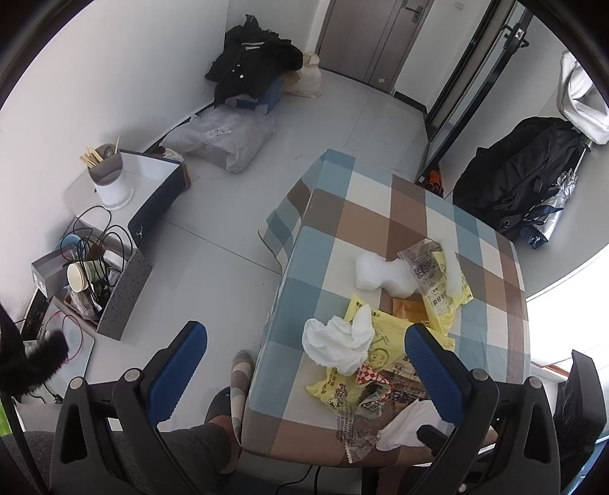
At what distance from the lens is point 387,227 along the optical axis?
28.2cm

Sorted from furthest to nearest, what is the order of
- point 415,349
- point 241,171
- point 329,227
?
point 241,171 → point 329,227 → point 415,349

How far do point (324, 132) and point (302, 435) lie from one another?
1257 millimetres

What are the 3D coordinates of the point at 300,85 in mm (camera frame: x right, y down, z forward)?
(-22, -1082, 1164)

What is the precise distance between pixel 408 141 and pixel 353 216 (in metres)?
1.424

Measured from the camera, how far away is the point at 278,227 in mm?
530

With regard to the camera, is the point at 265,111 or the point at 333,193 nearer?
the point at 333,193

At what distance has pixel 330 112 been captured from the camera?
1.245m

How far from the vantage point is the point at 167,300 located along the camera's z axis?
0.576 metres

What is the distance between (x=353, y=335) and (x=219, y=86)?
97.3 cm

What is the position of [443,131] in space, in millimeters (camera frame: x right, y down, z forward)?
(837, -770, 1070)

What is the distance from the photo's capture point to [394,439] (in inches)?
5.64

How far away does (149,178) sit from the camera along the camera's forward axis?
599 millimetres

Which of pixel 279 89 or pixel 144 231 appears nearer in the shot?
pixel 144 231

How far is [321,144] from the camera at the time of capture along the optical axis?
104.1cm

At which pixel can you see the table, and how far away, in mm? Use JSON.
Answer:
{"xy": [491, 289], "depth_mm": 284}

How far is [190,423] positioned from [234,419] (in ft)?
1.400

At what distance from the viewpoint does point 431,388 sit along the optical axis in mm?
74
